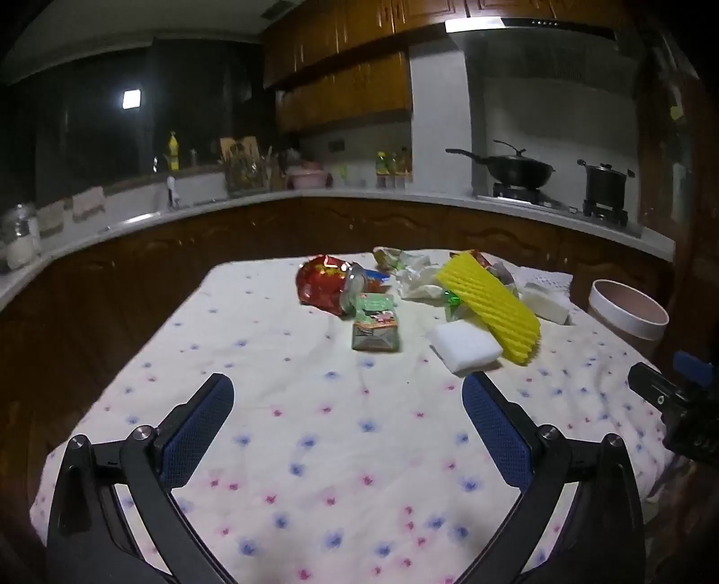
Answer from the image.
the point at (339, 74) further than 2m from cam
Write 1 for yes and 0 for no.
0
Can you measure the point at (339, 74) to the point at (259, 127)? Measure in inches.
Around 32in
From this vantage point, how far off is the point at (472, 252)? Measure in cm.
Around 46cm
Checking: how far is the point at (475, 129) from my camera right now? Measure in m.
Around 1.08m
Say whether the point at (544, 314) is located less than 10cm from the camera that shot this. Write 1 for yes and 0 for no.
0
